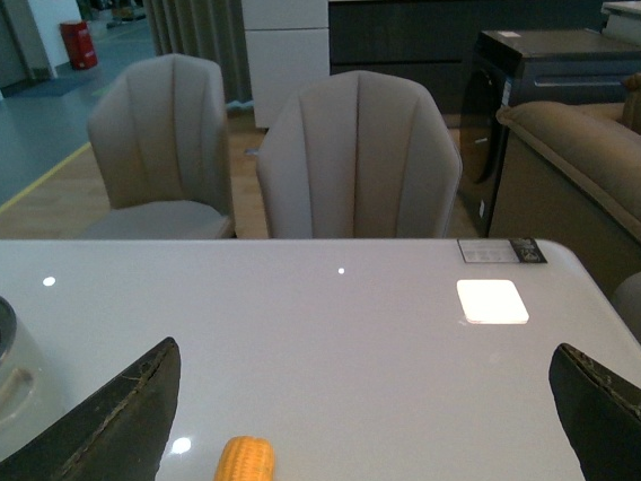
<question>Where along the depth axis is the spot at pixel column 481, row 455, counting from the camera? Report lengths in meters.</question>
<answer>0.450 m.</answer>
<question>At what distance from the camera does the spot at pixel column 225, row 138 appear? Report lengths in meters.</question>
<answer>1.335 m.</answer>
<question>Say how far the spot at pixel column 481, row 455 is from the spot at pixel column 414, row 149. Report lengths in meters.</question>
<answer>0.731 m.</answer>
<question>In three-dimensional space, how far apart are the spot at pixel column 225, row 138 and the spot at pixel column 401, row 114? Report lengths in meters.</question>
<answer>0.555 m.</answer>
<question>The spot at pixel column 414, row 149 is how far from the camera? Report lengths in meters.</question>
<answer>1.039 m.</answer>
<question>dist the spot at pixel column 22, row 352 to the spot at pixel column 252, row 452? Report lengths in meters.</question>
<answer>0.229 m.</answer>
